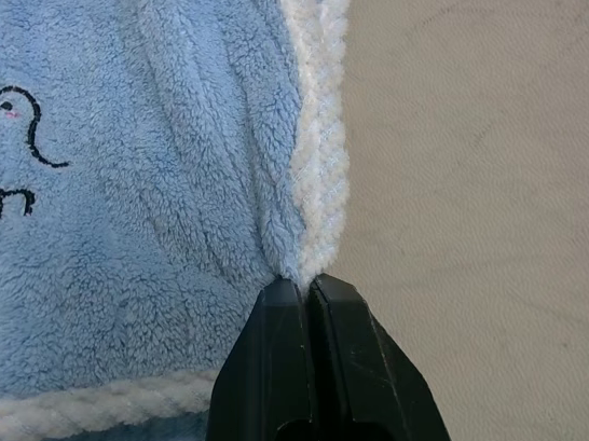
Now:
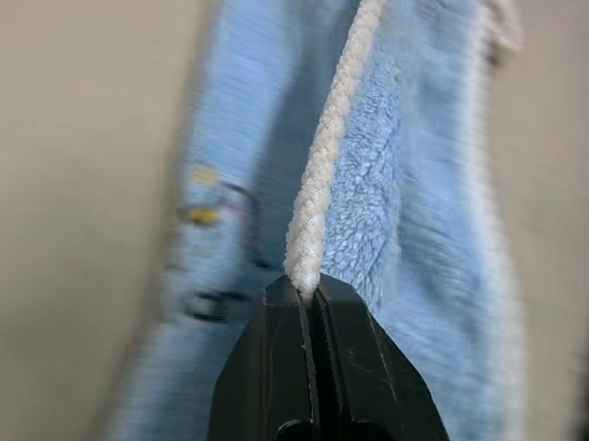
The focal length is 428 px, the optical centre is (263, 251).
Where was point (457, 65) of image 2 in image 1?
out of view
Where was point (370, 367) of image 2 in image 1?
on the gripper
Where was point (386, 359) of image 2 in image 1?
on the gripper
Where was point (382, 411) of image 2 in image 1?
on the gripper
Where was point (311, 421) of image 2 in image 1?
on the gripper
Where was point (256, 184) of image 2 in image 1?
moved
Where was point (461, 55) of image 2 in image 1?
out of view
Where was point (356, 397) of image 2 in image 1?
on the gripper
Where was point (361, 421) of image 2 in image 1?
on the gripper
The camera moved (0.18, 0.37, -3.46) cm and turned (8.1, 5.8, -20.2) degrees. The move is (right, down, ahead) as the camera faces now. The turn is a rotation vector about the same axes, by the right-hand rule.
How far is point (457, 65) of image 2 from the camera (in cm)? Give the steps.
Match in image 1: out of view, so can't triangulate
Depth ≈ 14.3 cm
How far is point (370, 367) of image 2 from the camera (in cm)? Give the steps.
Match in image 1: it moves with the camera, so can't triangulate
Depth ≈ 6.5 cm
